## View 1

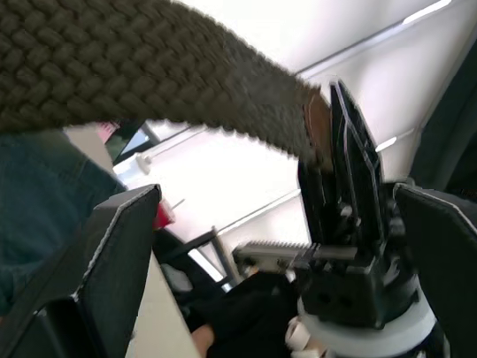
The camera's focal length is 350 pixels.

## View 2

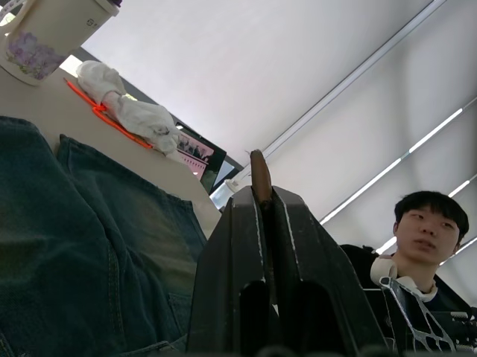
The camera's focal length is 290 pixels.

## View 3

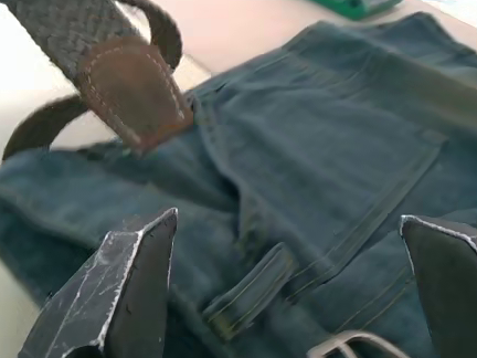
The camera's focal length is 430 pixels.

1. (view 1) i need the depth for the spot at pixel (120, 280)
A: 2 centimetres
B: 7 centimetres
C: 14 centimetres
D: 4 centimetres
B
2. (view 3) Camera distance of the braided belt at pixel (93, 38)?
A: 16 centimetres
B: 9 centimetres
A
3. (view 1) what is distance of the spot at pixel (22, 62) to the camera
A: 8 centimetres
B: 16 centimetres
A
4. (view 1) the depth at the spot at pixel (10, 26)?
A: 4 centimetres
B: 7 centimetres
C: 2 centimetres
B
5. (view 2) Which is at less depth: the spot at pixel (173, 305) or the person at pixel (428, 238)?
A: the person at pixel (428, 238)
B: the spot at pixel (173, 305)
B
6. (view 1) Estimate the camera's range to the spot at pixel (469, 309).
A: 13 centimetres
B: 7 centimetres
B
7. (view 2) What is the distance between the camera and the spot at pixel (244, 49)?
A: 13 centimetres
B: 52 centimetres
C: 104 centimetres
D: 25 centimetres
C
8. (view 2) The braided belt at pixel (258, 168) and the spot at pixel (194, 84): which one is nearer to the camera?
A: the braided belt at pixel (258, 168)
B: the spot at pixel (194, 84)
A
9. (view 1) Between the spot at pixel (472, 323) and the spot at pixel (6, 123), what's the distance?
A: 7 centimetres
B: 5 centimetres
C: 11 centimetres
C
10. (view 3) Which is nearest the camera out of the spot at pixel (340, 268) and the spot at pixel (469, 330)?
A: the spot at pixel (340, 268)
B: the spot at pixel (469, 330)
B
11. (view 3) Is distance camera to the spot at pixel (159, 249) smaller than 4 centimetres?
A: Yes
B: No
B
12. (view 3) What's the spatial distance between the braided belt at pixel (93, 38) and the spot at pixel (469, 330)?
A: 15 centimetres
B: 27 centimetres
A
